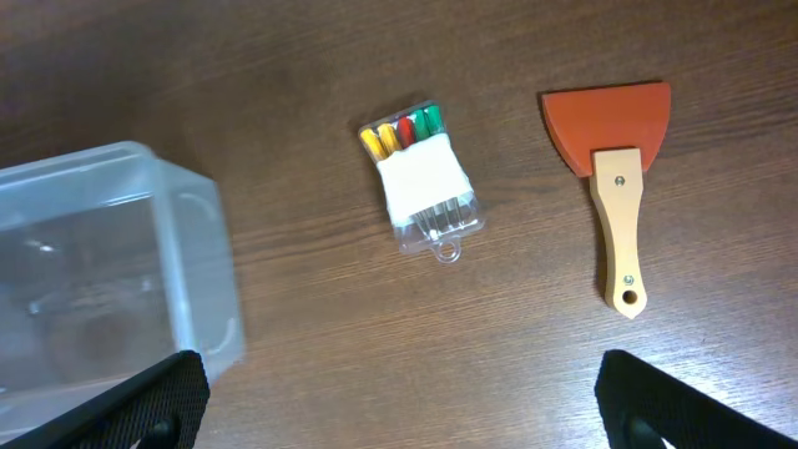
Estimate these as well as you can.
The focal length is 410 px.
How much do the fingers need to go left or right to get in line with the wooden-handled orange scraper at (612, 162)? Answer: right: 17 cm
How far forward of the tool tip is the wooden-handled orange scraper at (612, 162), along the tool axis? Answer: 23 cm
